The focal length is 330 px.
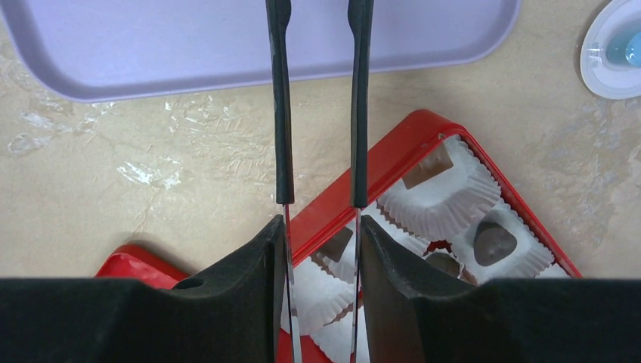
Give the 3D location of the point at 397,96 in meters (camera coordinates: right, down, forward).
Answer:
(0.049, -0.063, 0.228)

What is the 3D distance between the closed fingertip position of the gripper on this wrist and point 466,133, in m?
0.090

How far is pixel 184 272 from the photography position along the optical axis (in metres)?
0.274

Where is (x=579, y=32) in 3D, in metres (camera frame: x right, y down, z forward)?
(0.170, -0.104, 0.218)

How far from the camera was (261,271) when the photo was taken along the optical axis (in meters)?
0.084

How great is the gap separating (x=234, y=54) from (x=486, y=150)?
0.192 m

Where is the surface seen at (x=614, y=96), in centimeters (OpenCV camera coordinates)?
(20.4, -6.4, 23.0)

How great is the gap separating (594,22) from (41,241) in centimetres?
43.3

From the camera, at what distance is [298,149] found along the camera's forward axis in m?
0.239

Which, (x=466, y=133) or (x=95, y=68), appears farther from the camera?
(x=95, y=68)

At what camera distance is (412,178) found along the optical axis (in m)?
0.230

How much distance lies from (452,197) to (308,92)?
5.19 inches

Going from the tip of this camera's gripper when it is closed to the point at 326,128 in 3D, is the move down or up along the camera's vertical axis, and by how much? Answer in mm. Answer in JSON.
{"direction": "up", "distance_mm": 56}

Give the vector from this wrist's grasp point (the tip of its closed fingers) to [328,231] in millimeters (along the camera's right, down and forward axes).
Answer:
(3, 12, 50)

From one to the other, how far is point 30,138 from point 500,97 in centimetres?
33.4

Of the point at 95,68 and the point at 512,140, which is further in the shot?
the point at 512,140

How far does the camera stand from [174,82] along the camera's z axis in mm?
216

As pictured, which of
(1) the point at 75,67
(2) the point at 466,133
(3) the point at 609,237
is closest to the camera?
(2) the point at 466,133

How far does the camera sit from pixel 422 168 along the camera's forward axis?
22.7cm

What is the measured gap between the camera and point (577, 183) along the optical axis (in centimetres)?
25.8

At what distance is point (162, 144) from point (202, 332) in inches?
8.48

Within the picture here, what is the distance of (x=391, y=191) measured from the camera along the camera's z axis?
0.784ft

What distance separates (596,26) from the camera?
0.701 ft

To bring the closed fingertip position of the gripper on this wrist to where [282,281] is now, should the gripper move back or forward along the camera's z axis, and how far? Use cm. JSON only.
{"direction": "back", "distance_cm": 3.3}

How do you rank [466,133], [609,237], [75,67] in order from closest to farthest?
[466,133] → [75,67] → [609,237]

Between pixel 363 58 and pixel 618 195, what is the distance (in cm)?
26.5
